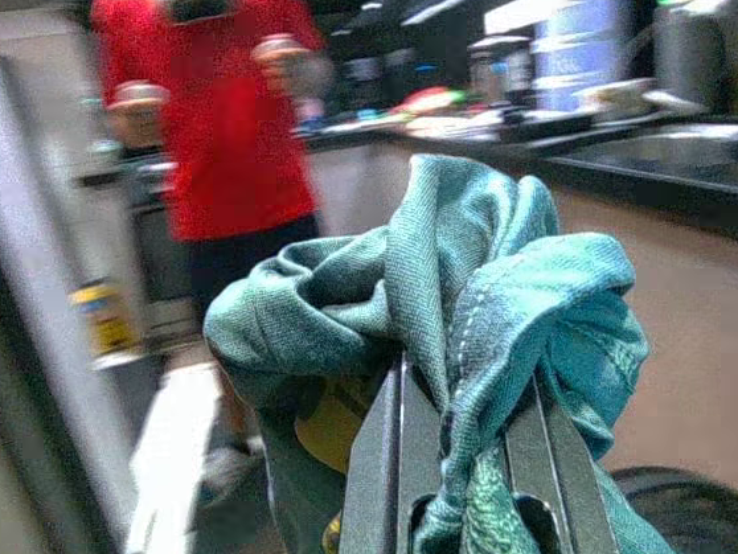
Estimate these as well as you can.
> Who's farther from the camera here, the bunched teal garment located at (487, 308) or the spot at pixel (570, 20)?
the spot at pixel (570, 20)
> What's the distance from my viewpoint to the spot at pixel (328, 357)? Round it.
about 11 cm
> What's the z-distance of the spot at pixel (363, 349) from the camera? Round it.
about 10 cm
> Given 200 cm, is the spot at pixel (107, 9) nearer the camera than that?
yes
> Which is the more faraway one, the spot at pixel (683, 23) or the spot at pixel (528, 458)?
the spot at pixel (683, 23)
